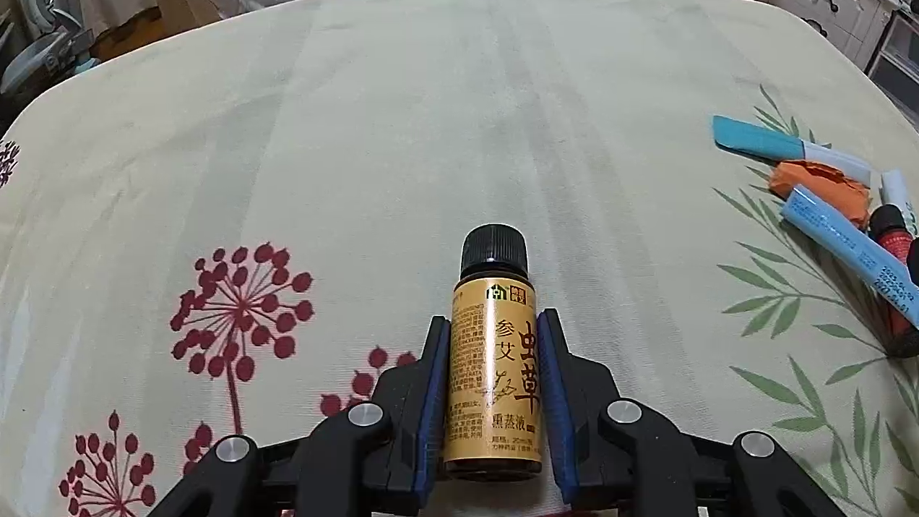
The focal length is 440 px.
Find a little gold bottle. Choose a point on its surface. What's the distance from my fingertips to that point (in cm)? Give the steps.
Where the fingertips would meet: at (492, 335), depth ≈ 13.1 cm
Little gold bottle: at (493, 391), depth ≈ 9.3 cm
Forward = object depth - fingertip depth = 9.3 - 13.1 = -3.8 cm
Right of the fingertips ≈ 0.0 cm
Down from the fingertips ≈ 0.3 cm
Straight-line distance = sqrt(forward^2 + right^2 + down^2) = sqrt((-3.8)^2 + 0.0^2 + 0.3^2) = 3.8 cm
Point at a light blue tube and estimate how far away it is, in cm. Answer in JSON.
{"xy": [805, 212], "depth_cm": 14.9}
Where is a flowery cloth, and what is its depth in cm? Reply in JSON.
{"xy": [219, 228], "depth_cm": 14.9}
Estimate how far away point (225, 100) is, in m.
0.202
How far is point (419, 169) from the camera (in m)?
0.171
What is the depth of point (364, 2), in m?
0.270
